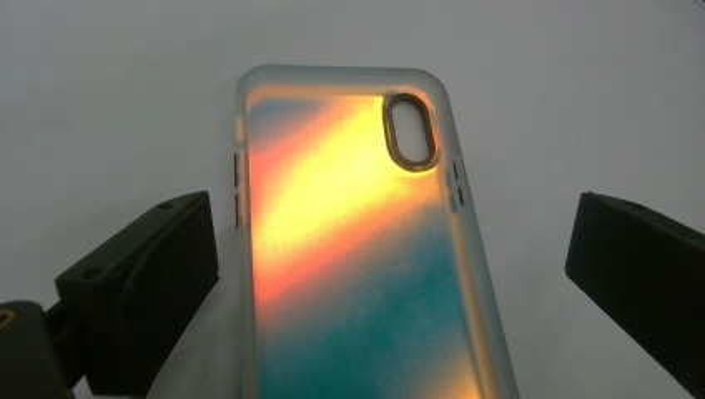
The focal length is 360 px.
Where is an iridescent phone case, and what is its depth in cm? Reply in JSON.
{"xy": [371, 323], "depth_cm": 10.8}
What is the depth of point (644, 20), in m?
0.192
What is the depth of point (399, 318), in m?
0.110
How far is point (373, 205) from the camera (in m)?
0.121
